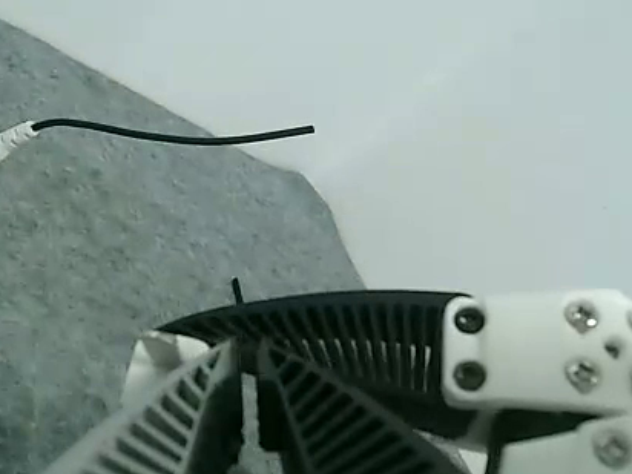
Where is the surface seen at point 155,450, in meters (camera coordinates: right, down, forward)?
(-0.022, 0.030, 0.097)

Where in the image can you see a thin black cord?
(177,138)

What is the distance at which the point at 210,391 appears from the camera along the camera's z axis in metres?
0.112

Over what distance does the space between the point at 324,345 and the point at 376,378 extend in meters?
0.015

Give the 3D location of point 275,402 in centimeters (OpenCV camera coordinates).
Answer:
(-0.7, 2.8, 11.7)

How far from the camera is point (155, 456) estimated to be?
0.310 ft

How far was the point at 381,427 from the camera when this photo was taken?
0.100m

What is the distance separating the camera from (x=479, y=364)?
0.152 metres

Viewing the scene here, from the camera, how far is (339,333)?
165 millimetres

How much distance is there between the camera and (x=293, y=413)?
107 mm

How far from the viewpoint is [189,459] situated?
3.78 inches

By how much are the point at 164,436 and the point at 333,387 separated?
28 mm

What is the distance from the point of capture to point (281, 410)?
0.372ft

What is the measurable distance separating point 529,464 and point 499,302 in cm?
3.7

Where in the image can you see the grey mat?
(100, 240)
